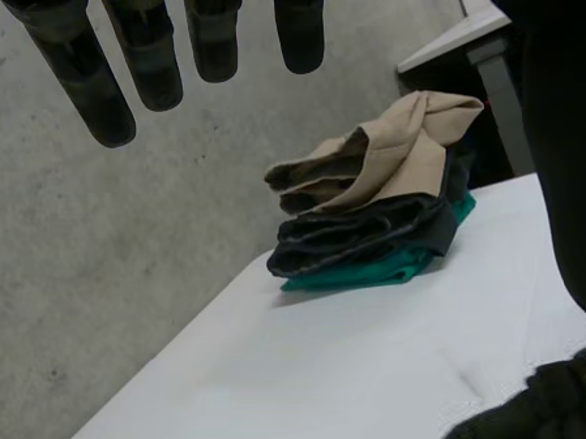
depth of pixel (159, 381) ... 65.7 centimetres
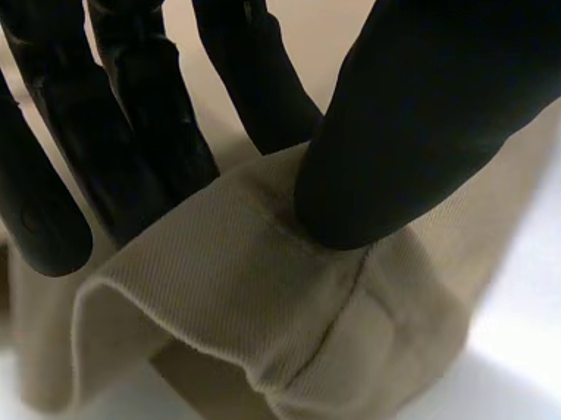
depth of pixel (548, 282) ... 27.9 centimetres
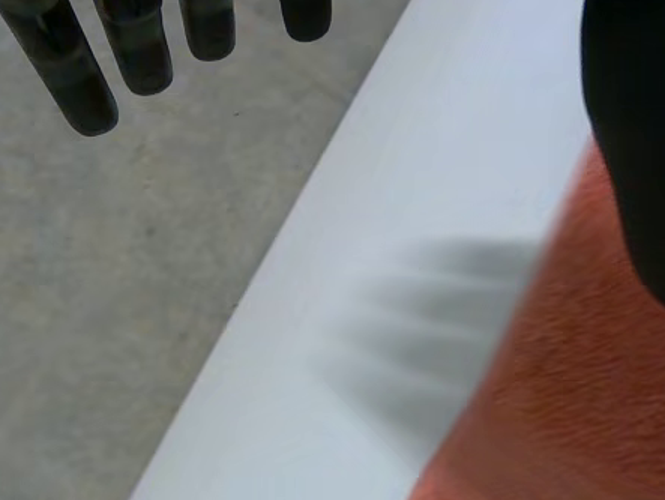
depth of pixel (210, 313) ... 52.8 centimetres
